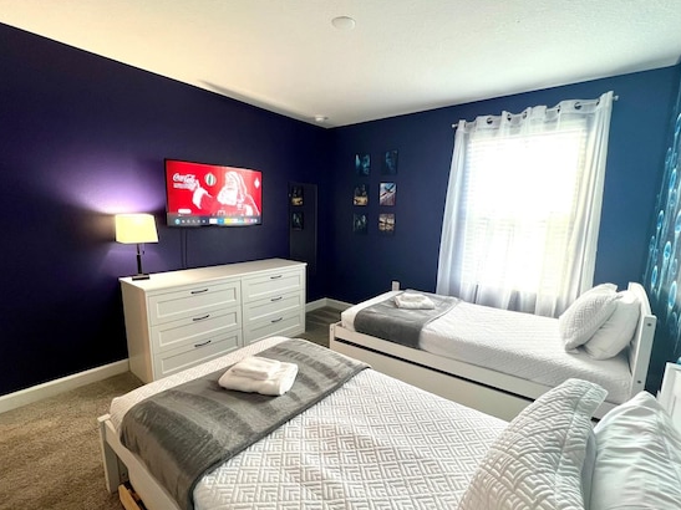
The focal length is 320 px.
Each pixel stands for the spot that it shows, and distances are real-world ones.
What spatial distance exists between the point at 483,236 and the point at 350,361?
2161mm

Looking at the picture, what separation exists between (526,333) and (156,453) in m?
2.25

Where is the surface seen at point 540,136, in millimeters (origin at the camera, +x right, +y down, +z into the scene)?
(1782, -1043, 2841)

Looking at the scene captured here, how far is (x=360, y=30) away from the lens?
1999 mm

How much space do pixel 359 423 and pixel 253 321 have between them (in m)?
2.05

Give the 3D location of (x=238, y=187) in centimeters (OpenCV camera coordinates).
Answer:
(-105, -69, 336)

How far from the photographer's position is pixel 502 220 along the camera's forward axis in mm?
3070

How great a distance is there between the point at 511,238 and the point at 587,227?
22.9 inches

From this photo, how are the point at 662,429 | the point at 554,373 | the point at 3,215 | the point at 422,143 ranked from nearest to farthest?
the point at 662,429 → the point at 554,373 → the point at 3,215 → the point at 422,143

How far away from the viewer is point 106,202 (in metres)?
2.55

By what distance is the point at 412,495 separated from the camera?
3.03 ft

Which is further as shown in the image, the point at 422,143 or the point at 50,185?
the point at 422,143

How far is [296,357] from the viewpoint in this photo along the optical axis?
1702 millimetres

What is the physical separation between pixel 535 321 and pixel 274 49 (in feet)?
9.07

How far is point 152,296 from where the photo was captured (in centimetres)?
233

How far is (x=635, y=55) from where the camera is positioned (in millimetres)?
2236

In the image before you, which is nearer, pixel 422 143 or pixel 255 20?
pixel 255 20

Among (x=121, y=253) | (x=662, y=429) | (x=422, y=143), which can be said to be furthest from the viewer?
(x=422, y=143)

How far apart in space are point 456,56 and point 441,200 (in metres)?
1.50

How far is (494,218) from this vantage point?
3.10 metres

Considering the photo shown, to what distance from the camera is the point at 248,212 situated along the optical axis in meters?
3.48

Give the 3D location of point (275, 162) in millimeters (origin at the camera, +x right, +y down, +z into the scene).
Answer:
(-755, -1078, 3820)

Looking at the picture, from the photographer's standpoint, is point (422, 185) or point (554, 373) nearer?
point (554, 373)
